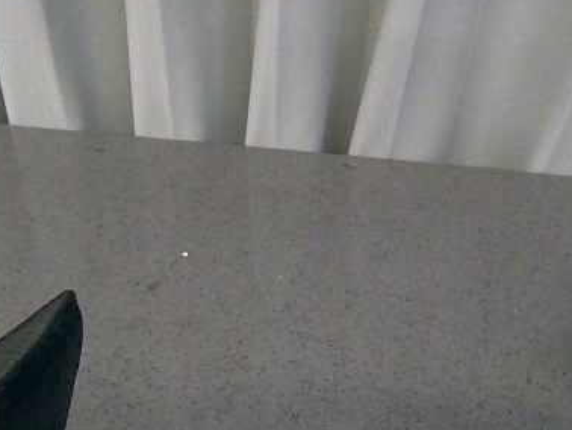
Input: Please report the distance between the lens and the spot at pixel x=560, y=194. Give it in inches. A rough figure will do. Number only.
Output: 25
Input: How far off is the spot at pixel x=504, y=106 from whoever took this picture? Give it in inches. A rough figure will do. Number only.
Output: 25
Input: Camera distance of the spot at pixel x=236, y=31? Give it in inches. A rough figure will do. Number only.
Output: 25
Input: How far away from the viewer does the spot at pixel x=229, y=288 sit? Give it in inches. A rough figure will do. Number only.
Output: 20
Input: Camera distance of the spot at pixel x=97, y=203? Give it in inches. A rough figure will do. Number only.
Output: 23
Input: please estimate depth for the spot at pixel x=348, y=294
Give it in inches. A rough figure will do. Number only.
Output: 19
